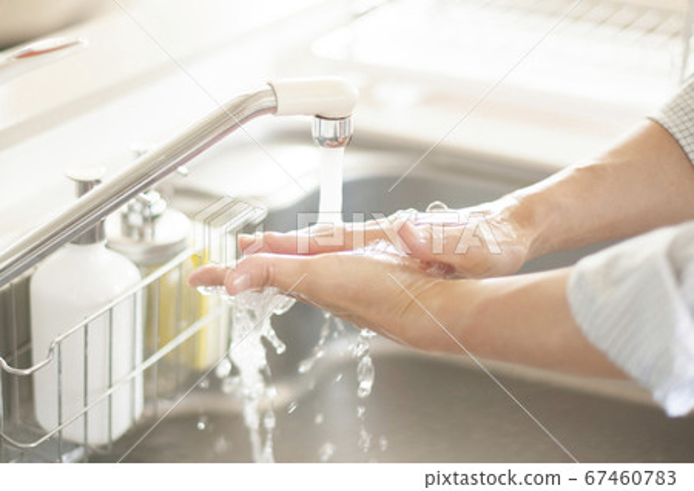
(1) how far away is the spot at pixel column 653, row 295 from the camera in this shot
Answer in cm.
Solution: Approximately 83 cm.
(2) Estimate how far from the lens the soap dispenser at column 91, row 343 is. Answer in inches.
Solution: Approximately 43 in.
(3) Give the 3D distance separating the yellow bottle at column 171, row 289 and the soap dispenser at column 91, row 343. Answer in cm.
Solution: Approximately 10 cm.
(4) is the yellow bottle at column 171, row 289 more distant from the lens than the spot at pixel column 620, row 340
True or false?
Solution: True.
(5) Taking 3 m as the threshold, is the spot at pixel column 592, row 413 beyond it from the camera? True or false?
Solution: False.
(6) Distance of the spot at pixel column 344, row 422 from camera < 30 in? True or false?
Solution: False.
